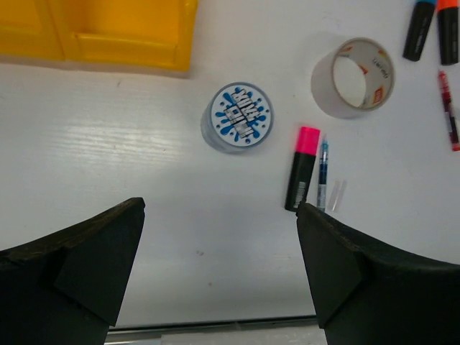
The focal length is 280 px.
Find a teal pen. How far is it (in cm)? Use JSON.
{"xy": [325, 146], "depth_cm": 35.6}
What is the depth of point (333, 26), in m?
0.36
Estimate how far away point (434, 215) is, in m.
0.40
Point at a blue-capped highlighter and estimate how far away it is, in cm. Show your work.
Pixel: (415, 44)
Endpoints: (409, 25), (427, 31)
Span in pixels = sqrt((427 - 409)**2 + (31 - 25)**2) = 19 px
Actual span ~ 2.4 cm
Depth = focal length * actual span / span in pixels = 280 * 2.4 / 19 = 35.4 cm
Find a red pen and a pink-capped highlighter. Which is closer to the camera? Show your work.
Red pen: at (449, 113), depth ~ 39.4 cm
Pink-capped highlighter: at (309, 136), depth ~ 33.9 cm
Comparison: 33.9 < 39.4
Answer: pink-capped highlighter
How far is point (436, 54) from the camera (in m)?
0.39
